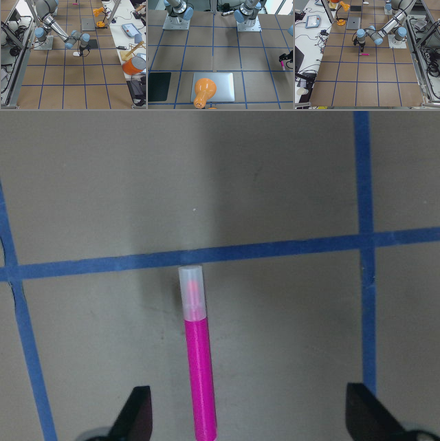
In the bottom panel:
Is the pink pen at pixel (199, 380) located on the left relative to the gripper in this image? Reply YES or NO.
YES.
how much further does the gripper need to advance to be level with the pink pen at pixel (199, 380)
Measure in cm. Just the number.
6.5
